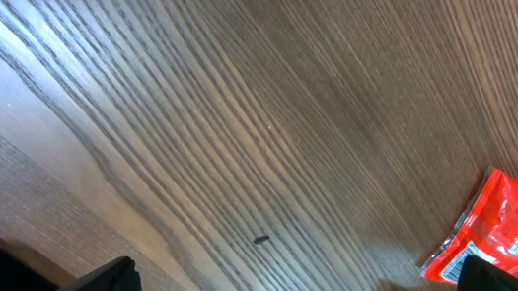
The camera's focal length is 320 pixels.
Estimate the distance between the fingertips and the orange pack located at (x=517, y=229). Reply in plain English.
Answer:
Estimated at 21.8 cm.
